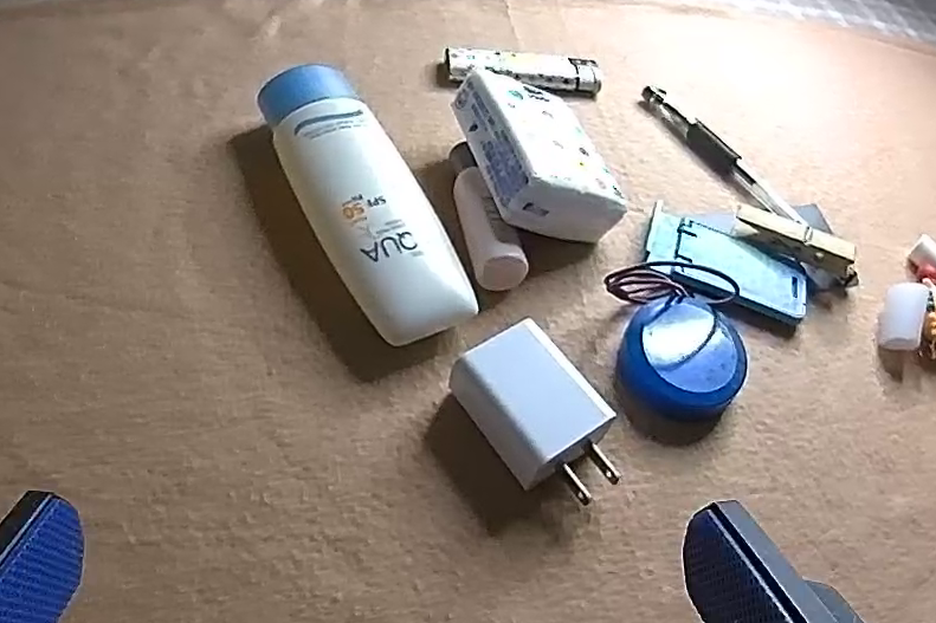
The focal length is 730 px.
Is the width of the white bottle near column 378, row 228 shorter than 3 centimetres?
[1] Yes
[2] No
2

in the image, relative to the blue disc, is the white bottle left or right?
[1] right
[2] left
2

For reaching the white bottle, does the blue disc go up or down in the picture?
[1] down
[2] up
2

